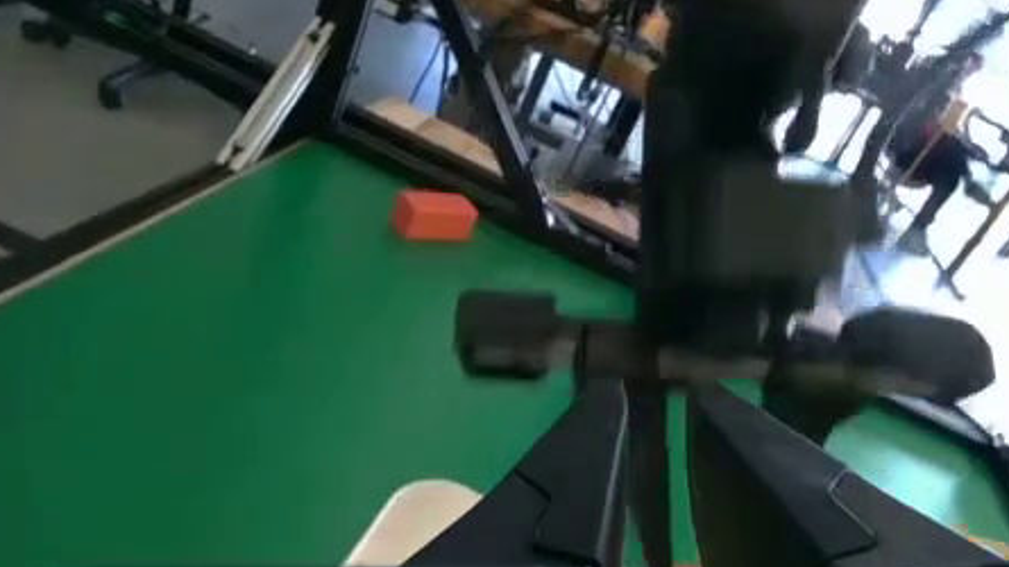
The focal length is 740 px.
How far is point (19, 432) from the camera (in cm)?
32.0
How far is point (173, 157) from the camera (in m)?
2.048
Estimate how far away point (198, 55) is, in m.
0.667
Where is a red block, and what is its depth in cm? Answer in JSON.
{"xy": [436, 216], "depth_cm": 58.5}
